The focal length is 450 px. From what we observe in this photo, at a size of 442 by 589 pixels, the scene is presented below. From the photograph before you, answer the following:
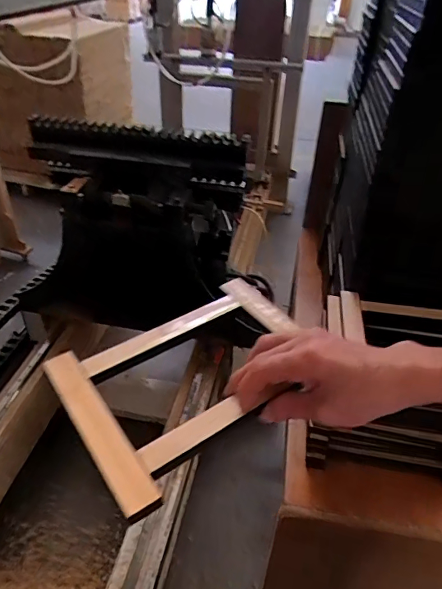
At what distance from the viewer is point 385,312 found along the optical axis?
2.200 feet

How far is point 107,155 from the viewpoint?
1.497 m

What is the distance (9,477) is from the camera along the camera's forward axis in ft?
4.899

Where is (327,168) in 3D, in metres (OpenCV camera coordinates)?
(0.292, -0.345, 1.219)

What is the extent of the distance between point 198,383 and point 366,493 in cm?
94.3

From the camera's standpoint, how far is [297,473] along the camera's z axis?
0.705m

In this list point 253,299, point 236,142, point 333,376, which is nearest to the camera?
point 333,376

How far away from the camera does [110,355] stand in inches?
17.22

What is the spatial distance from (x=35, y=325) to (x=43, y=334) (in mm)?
62

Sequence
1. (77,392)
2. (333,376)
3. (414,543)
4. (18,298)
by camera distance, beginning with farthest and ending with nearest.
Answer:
(18,298), (414,543), (77,392), (333,376)

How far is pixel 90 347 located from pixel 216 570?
3.343ft

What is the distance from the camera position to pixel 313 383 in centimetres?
35.7

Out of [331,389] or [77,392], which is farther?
[77,392]

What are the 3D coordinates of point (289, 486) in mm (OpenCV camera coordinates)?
(109, 304, 707)

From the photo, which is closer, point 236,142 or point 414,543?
point 414,543

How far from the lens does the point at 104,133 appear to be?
5.083 ft

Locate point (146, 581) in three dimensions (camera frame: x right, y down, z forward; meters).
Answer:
(-0.185, 0.710, 1.104)

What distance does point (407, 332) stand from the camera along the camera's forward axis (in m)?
0.684

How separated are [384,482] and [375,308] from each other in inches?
10.54

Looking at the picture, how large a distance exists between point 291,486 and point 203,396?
87.2 cm

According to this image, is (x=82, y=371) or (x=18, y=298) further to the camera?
(x=18, y=298)

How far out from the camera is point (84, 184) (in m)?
1.534

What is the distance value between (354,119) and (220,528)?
128.9 cm
